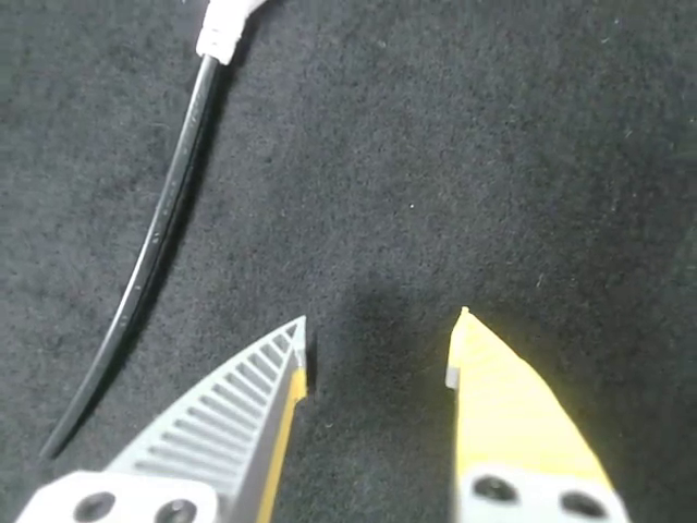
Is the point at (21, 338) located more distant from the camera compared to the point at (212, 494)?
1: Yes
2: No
1: Yes
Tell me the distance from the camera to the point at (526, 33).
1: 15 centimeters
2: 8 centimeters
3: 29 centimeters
1: 15 centimeters
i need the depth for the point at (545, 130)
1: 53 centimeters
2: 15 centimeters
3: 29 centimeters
2: 15 centimeters
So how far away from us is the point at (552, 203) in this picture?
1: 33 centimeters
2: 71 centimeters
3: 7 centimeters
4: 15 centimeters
4: 15 centimeters
